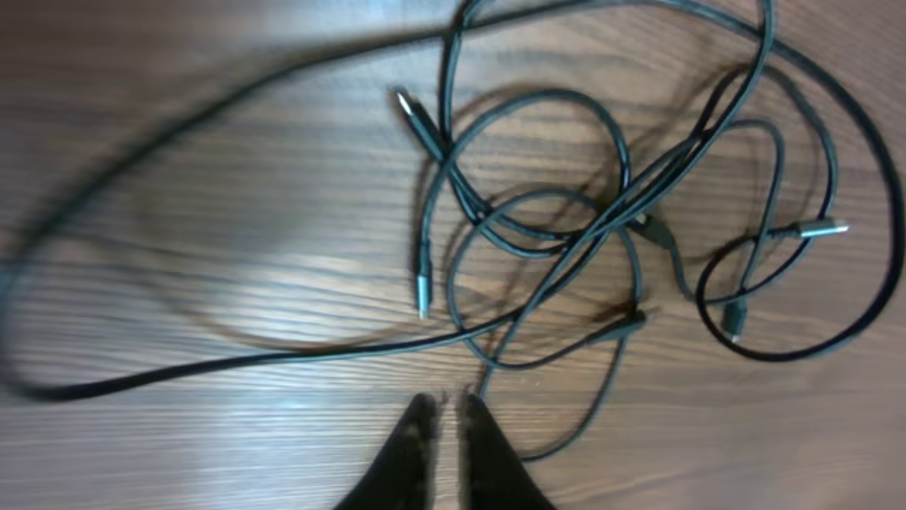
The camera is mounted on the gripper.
- How far ahead, along the approach direction, is the small plug at <738, 309> from the gripper fingers?
- 19.3 centimeters
- Which way is the small plug at <738, 309> from the gripper, left or right?
- Right
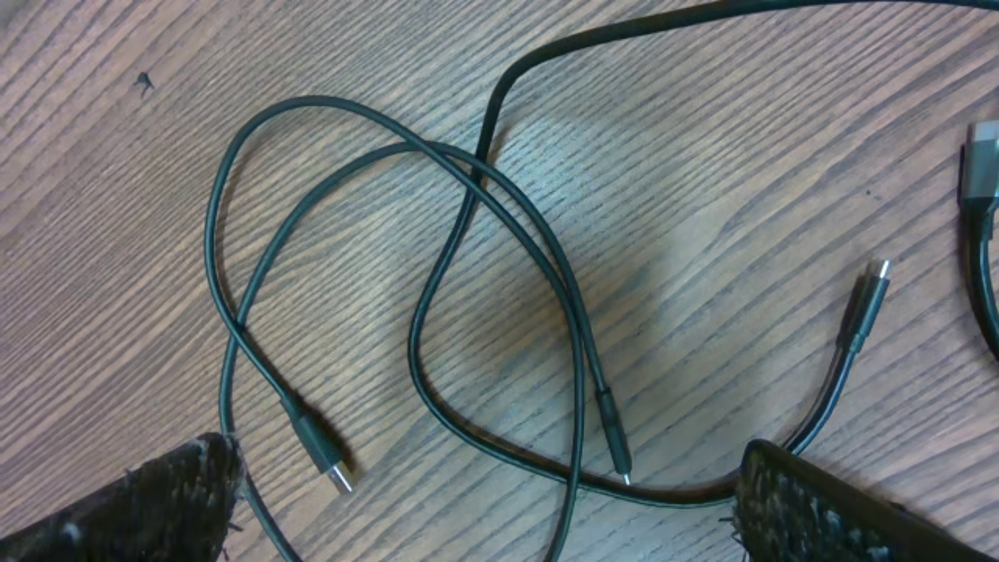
- How far ahead, along the approach direction, is the small plug at <314, 434> from the gripper fingers?
- 9.7 centimeters
- Which way is the small plug at <314, 434> from the gripper, left or right?
- Left
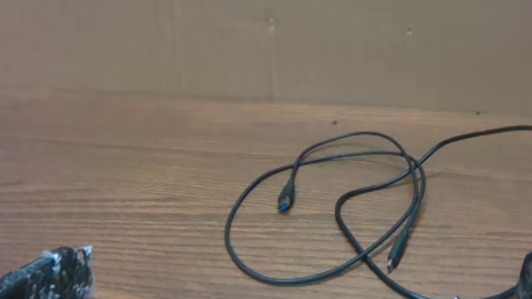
- How far ahead, along the approach direction, is the small plug at <287, 195> from the gripper fingers?
- 28.4 centimeters
- Which way is the small plug at <287, 195> from the gripper, left or right?
- Left
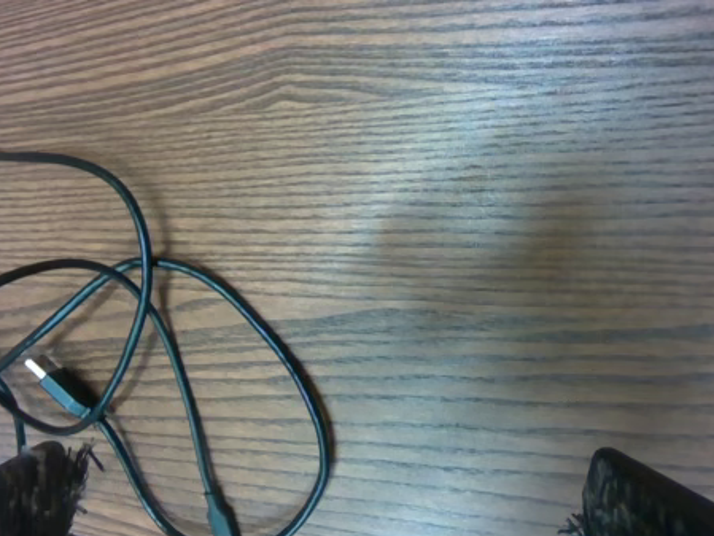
- How far ahead, along the approach direction, is the small plug at <67, 390> from the gripper fingers?
- 14.3 centimeters
- Which way is the small plug at <67, 390> from the gripper, left or right?
- Left
